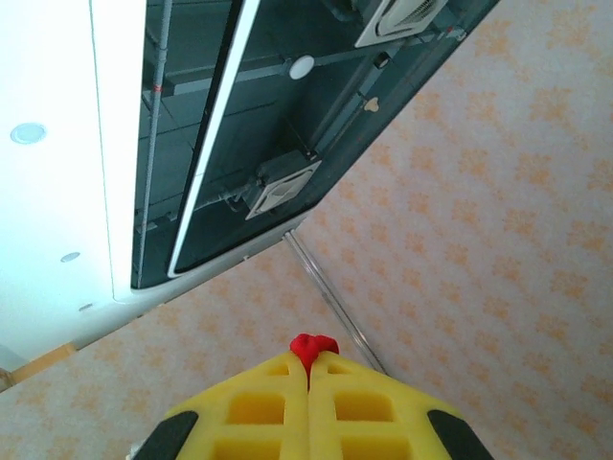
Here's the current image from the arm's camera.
Depth to the spot at pixel (566, 75), please. Use millimetres. Number only.
Answer: 487
Depth to the small red tuft at (312, 345), please. Use millimetres. Number only.
Answer: 89
Depth to the spot at pixel (292, 128), please. Use millimetres. Number only.
Answer: 4554
